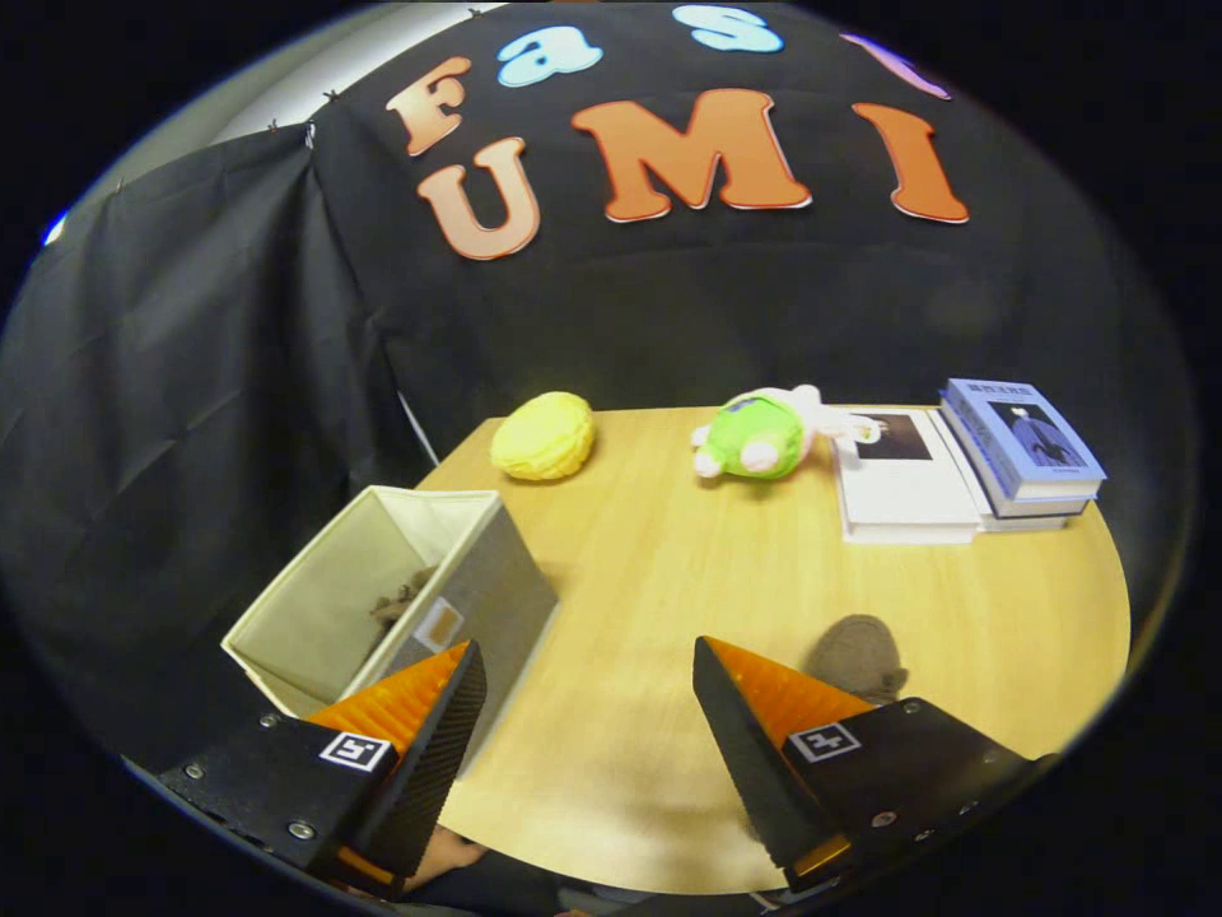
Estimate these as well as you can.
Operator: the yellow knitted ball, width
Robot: 5.9 in
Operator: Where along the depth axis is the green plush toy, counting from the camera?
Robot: 16.7 in
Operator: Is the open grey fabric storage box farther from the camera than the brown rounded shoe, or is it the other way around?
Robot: the open grey fabric storage box
